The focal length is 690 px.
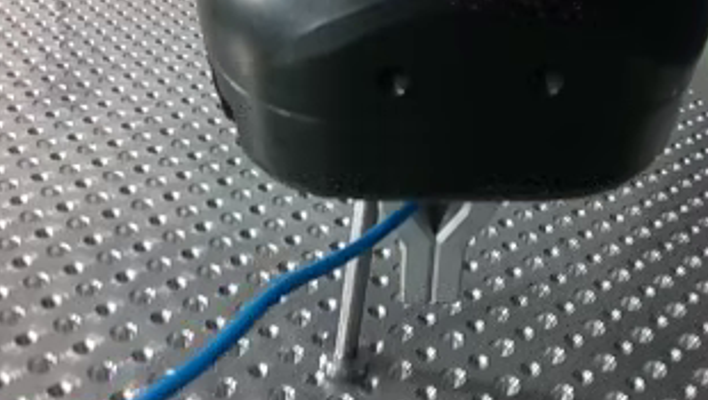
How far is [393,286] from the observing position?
0.29m

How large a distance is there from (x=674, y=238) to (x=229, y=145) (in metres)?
0.24

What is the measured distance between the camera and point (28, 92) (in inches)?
15.67

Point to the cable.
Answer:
(197,360)

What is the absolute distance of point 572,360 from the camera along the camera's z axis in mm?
264

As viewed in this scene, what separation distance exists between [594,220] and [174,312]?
0.21 metres

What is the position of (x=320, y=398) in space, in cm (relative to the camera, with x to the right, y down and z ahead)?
(-1.1, 6.8, 23.4)

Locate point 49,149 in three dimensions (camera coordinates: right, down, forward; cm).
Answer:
(-14.9, -2.4, 34.9)

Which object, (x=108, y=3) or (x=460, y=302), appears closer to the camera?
(x=460, y=302)

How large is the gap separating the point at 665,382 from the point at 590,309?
1.75 inches

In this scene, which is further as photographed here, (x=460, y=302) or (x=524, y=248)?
(x=524, y=248)

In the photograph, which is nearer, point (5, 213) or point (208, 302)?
point (208, 302)

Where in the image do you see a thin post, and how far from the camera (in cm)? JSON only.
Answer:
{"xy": [350, 298], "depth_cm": 22.8}

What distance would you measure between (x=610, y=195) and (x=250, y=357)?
229mm

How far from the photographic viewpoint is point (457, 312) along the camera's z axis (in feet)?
0.92

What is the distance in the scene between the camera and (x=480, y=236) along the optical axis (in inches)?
12.94

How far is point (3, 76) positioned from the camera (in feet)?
1.34

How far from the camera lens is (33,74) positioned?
1.361ft

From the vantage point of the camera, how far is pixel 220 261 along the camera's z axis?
0.952ft
